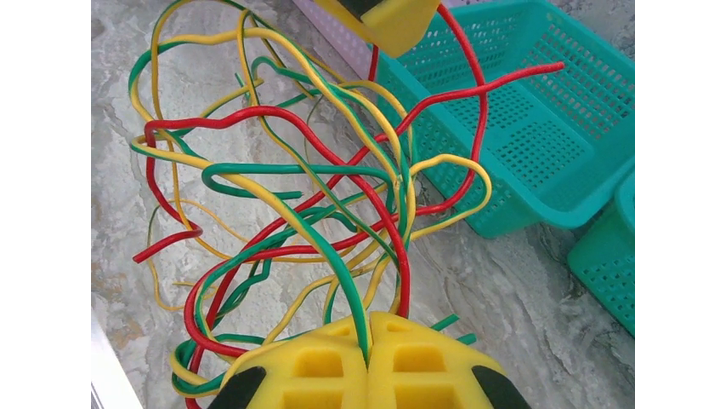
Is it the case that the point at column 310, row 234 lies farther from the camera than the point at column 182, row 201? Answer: nope
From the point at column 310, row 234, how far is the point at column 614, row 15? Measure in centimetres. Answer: approx. 63.1 cm
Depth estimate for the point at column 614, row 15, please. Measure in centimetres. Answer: approx. 48.8 cm
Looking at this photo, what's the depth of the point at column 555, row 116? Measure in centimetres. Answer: approx. 50.3 cm
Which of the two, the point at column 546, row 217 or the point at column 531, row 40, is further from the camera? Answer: the point at column 531, row 40
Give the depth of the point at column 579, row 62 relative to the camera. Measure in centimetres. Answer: approx. 46.7 cm
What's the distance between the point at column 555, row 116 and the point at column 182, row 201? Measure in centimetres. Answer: approx. 51.6 cm
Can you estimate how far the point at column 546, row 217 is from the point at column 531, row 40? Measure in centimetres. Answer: approx. 38.3 cm
